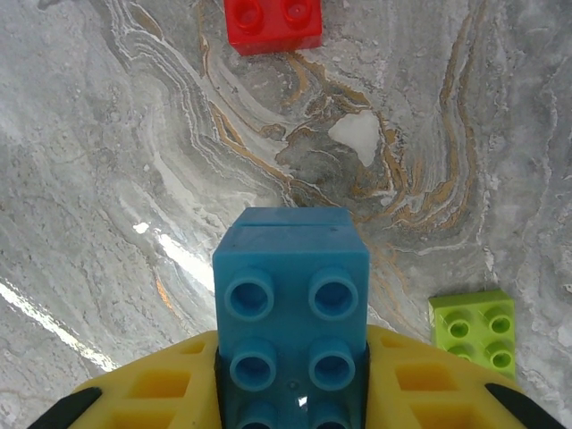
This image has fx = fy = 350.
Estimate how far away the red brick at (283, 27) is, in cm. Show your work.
Actual span ~ 3.1 cm
Edges: (227, 27), (322, 27)
Apparent span = 322 - 227 = 95 px
Distance from the camera = focal length * actual span / apparent span = 350 * 3.1 / 95 = 11.4 cm
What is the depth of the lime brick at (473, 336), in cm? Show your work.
Actual span ~ 3.3 cm
Edges: (433, 338), (515, 335)
Apparent span = sqrt((515 - 433)**2 + (338 - 335)**2) = 82 px
Distance from the camera = focal length * actual span / apparent span = 350 * 3.3 / 82 = 14.1 cm
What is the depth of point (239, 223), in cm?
9.2
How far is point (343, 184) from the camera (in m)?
0.144
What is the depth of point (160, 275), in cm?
16.0
